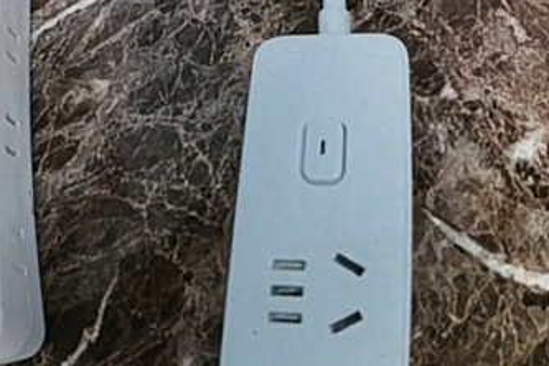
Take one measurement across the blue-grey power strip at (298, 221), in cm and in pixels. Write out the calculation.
Actual span ≈ 4.3 cm
Edge pixels: (235, 218), (413, 229)
Span in the image = sqrt((413 - 235)^2 + (229 - 218)^2) = 178 px
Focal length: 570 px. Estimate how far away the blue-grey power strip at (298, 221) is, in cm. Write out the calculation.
Distance = focal length * actual span / span in the image = 570 * 4.3 / 178 = 13.8 cm
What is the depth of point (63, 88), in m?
0.201
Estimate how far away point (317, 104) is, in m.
0.145
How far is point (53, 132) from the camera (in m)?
0.195
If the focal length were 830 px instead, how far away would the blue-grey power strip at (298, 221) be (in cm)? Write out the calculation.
Distance = focal length * actual span / span in the image = 830 * 4.3 / 178 = 20.1 cm
